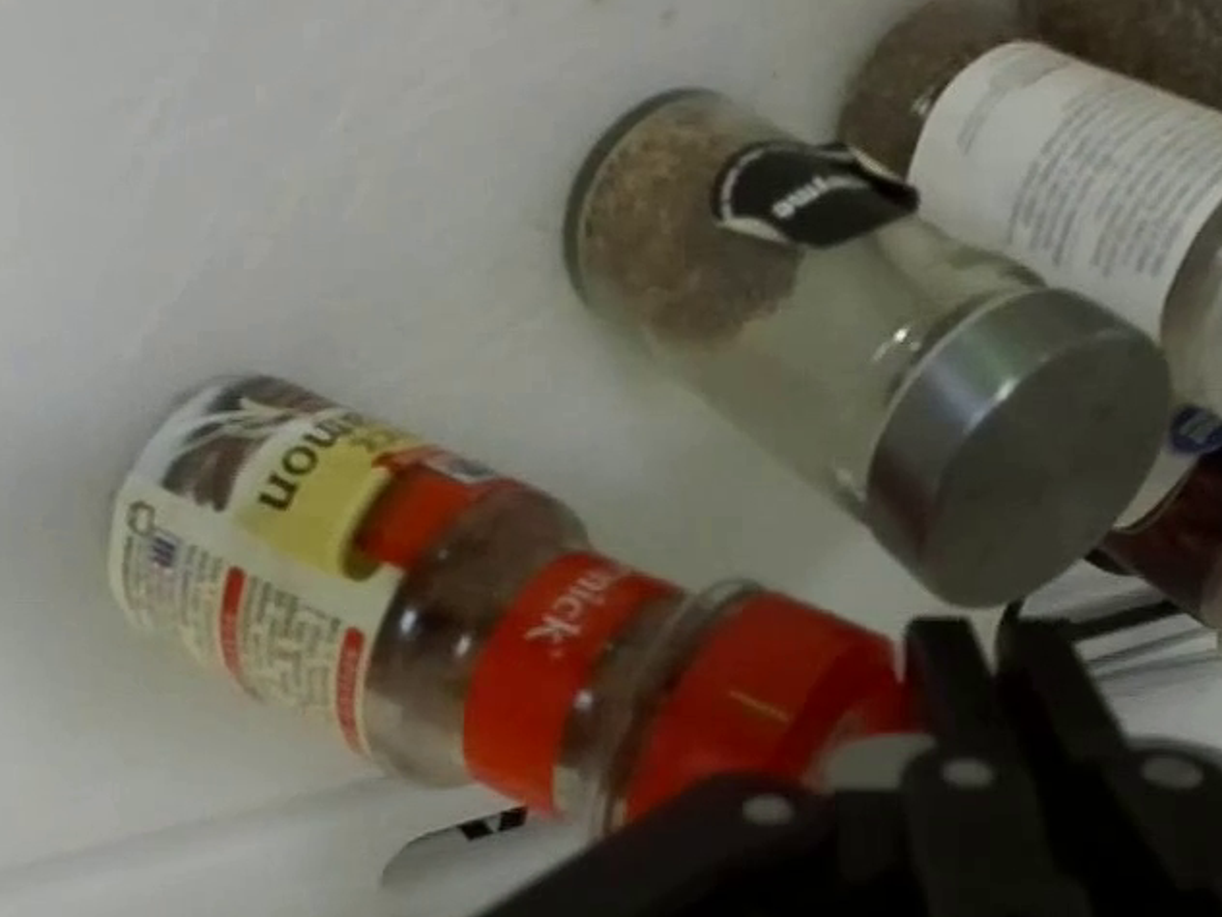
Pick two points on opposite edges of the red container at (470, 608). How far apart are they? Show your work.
Real span ~ 4.2 cm
Edge pixels: (439, 786), (560, 503)
Apparent span = sqrt((560 - 439)**2 + (786 - 503)**2) = 308 px
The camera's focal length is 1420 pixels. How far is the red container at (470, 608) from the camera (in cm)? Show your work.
Depth = focal length * real span / apparent span = 1420 * 4.2 / 308 = 19.4 cm
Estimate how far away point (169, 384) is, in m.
0.212
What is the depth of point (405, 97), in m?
0.208
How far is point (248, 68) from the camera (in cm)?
19.3
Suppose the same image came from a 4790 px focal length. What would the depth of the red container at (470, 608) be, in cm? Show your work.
Depth = focal length * real span / apparent span = 4790 * 4.2 / 308 = 65.3 cm
